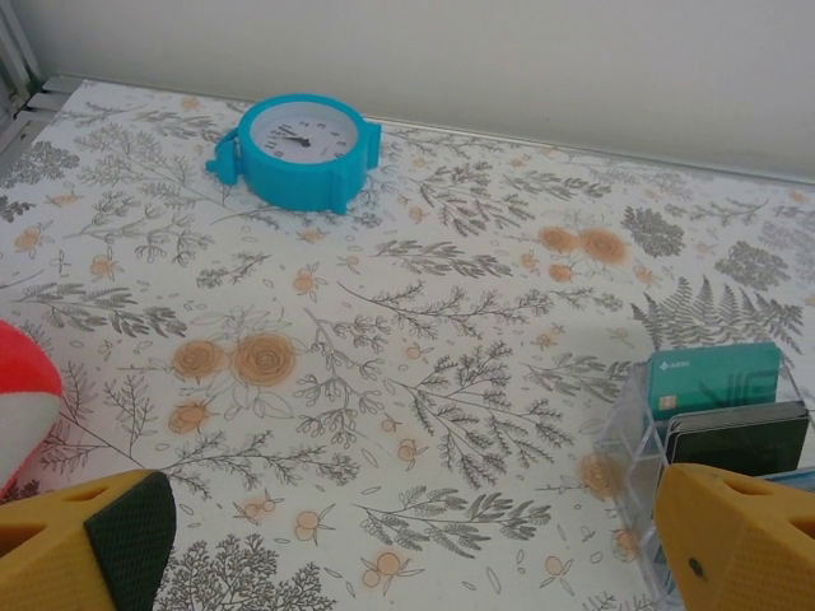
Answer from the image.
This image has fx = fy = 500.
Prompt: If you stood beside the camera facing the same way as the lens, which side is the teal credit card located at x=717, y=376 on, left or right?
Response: right

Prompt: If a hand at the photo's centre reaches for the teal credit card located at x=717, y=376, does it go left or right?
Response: right

